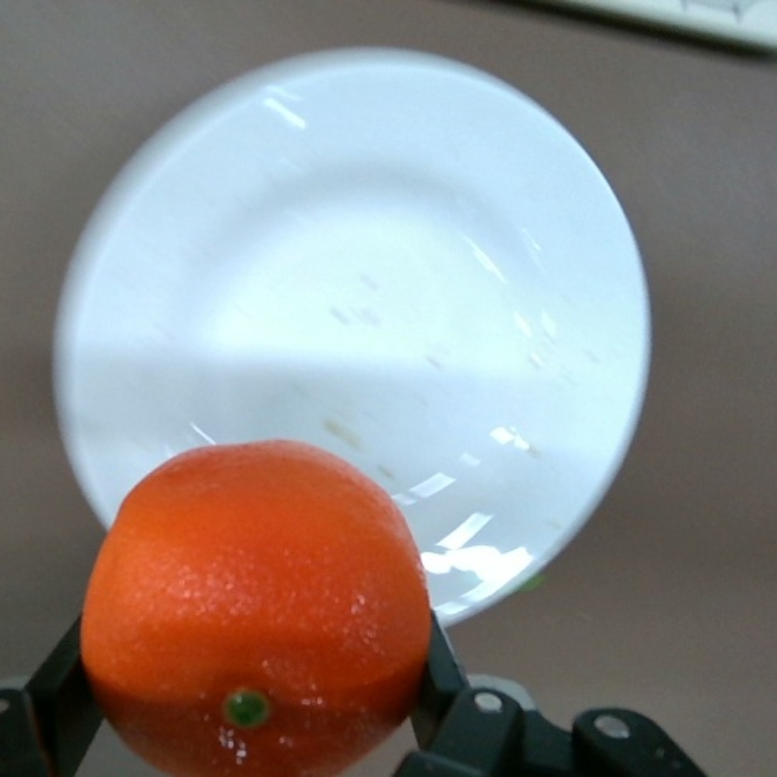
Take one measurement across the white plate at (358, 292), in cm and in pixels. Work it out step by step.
Real size ~ 24.3 cm
Edge pixels: (83, 236), (641, 399)
Apparent size = sqrt((641 - 83)**2 + (399 - 236)**2) = 581 px
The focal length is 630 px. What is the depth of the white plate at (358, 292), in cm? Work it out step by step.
Depth = focal length * real size / apparent size = 630 * 24.3 / 581 = 26.3 cm
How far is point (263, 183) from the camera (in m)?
0.23
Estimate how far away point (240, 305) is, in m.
0.25
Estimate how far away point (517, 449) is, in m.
0.28
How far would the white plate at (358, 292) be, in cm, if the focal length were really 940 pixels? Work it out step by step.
Depth = focal length * real size / apparent size = 940 * 24.3 / 581 = 39.3 cm
